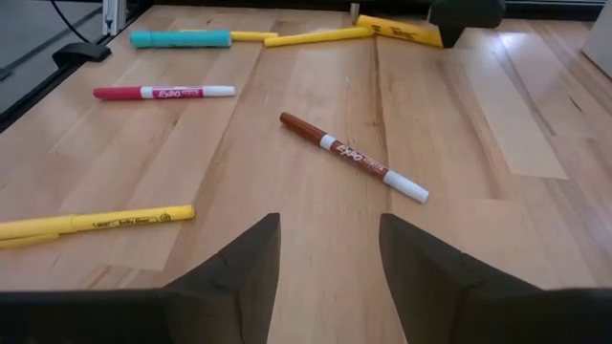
Suppose a robot drags the pink marker near (141,92) a little to the right. Relative to the image, is that toward the centre or away from the centre?
toward the centre
If the gripper's shell got scuffed by the pink marker near (141,92), which side, left or right in the camera's view, would the scuff most likely be on?
left
Which direction, right or left, in the camera's frame, would you tell someone to slide the yellow marker near (413,32) so it sits level with the gripper side to side?
left
Suppose a robot labels objects in order along a horizontal pass, and the brown marker near (309,132) gets a later label than the yellow marker near (413,32). Did it start at the left or right?
right
